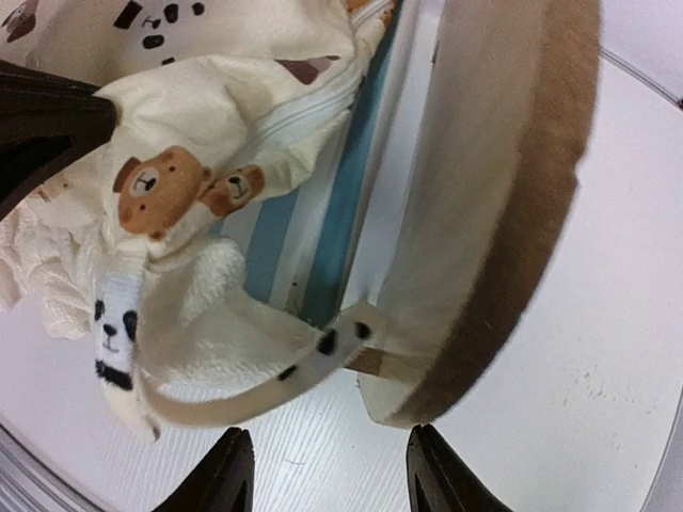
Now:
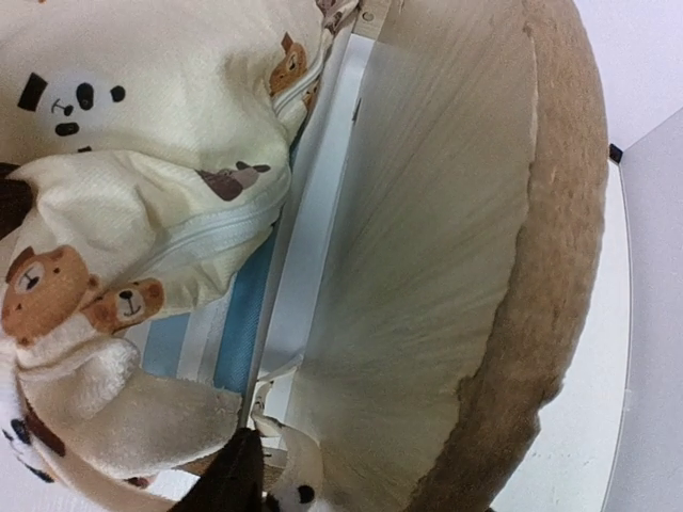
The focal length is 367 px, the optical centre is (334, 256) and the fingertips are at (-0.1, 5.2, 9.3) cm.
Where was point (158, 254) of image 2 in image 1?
[251, 143]
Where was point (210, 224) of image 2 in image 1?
[293, 111]
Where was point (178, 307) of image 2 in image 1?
[277, 188]
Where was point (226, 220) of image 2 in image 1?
[307, 104]
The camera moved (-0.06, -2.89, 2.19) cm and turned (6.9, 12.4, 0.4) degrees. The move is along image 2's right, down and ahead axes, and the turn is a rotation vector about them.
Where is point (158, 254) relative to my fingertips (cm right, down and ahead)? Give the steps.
Match in image 1: (251, 143)
Lens distortion: too large to triangulate
Depth: about 10.0 cm
Right of the camera: about -5.2 cm
Down from the camera: about -0.1 cm
Offset = (right, down, depth) - fingertips = (-5.2, -0.1, 10.0) - (-0.1, 5.2, 9.3) = (-5.1, -5.3, 0.7) cm
Would the fingertips close on that exact spot? no
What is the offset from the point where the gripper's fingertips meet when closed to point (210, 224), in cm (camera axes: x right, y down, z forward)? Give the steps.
Match in image 1: (293, 111)
Lens distortion: too large to triangulate
Depth: about 10.9 cm
Right of the camera = (x - centre x) * depth / focal length = (210 - 334) * 10.9 / 367 = -3.7 cm
Down from the camera = (y - centre y) * depth / focal length = (224 - 256) * 10.9 / 367 = -1.0 cm
Offset = (right, down, depth) - fingertips = (-3.7, -1.0, 10.9) - (-0.1, 5.2, 9.3) = (-3.6, -6.2, 1.6) cm
Would the fingertips close on that exact spot? no
